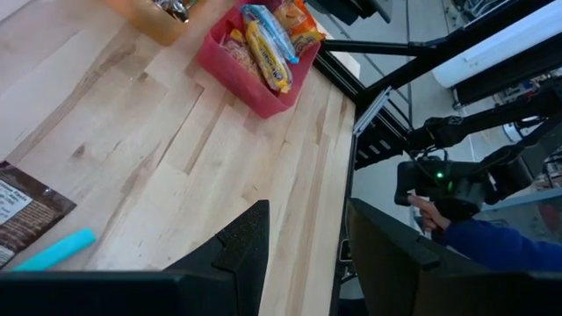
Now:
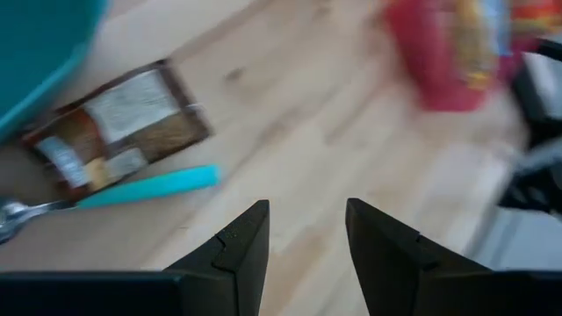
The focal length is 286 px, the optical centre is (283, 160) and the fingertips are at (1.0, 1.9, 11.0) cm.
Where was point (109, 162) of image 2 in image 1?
out of view
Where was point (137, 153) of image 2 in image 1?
[1, 248]
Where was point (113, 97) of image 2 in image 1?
out of view
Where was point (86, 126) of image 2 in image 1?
out of view
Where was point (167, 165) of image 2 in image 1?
[42, 243]
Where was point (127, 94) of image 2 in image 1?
out of view
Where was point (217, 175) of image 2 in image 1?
[94, 234]
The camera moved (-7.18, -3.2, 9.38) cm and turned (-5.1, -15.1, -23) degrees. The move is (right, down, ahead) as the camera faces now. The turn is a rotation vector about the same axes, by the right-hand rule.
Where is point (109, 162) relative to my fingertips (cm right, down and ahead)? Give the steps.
Same point in image 1: out of view, so can't triangulate
Estimated depth ≈ 21.2 cm
Right of the camera ≈ -13.1 cm
Down from the camera ≈ 0.2 cm
From the fingertips = (right, down, depth) − fingertips = (-13.1, 0.2, 21.2) − (1.0, 1.9, 11.0) = (-14.1, -1.7, 10.2) cm
Between the fingers? no
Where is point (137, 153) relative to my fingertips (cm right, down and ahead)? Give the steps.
Same point in image 1: (1, 248)
Lens distortion: small
Corrected for the turn = (1, 248) rotated by (5.1, 15.1, 23) degrees = (117, 127)
Shift in y = 127 − 153 = -26 px
Pixels from centre = 127 − 160 = -33 px
Depth = (focal length × move down − pixels from centre × move ahead) / shift = (286 × (-3.2) − (-33) × 9.38) / (-26) = (-915.2 − (-309.54)) / (-26) = -605.66 / (-26) = 23.3 cm
Right of the camera = (x − centre x) × depth / focal length = (137 − 283) × 23.3 / 286 = -11.9 cm
Down from the camera = (y − centre y) × depth / focal length = (153 − 160) × 23.3 / 286 = -0.6 cm
From the fingertips = (right, down, depth) − fingertips = (-11.9, -0.6, 23.3) − (1.0, 1.9, 11.0) = (-12.9, -2.5, 12.3) cm
Between the fingers? no
